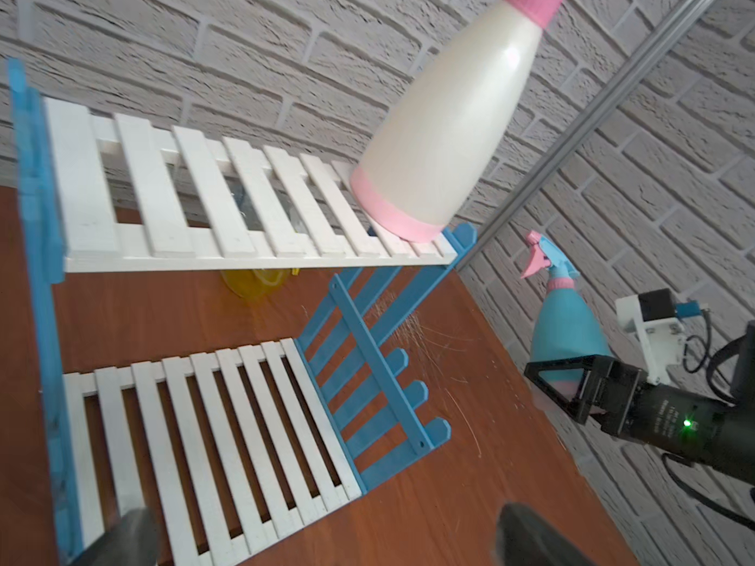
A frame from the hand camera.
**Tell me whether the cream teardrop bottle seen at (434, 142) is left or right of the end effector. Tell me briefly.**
From what I can see, right.

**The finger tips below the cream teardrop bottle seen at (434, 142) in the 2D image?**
Yes.

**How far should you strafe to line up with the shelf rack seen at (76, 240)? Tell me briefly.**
About 10.1 cm to the left.

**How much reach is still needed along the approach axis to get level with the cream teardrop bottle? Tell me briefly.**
Looks like 19.6 cm.

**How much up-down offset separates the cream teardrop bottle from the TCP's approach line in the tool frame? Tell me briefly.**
Target offset 7.3 cm up.

